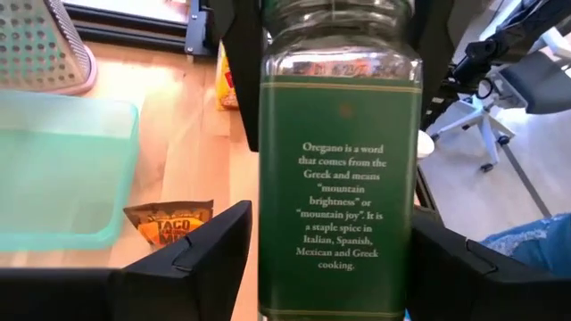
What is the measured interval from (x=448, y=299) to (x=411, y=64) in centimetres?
5.7

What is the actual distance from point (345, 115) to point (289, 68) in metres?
0.018

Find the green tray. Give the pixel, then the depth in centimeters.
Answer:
(53,169), 37.6 centimeters

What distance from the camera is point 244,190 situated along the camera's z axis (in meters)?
0.433

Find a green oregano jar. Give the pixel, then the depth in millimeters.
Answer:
[339,178], 74 millimeters

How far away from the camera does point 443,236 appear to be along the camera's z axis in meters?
0.075

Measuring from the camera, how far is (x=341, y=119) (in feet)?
0.237

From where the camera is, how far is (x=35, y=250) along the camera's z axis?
0.323 metres

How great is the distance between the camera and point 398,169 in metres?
0.073

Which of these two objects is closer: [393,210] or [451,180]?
[393,210]

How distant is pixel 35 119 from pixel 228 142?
26.3 cm

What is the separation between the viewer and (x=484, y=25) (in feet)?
10.162

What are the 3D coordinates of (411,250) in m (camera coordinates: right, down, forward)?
(0.035, 0.024, 0.080)

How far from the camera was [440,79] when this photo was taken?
0.087 metres

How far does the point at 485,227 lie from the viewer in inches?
63.00

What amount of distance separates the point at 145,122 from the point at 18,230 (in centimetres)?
20.7

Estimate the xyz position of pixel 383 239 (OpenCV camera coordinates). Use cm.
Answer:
(2.5, 2.0, 7.5)

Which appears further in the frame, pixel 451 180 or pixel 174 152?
pixel 451 180
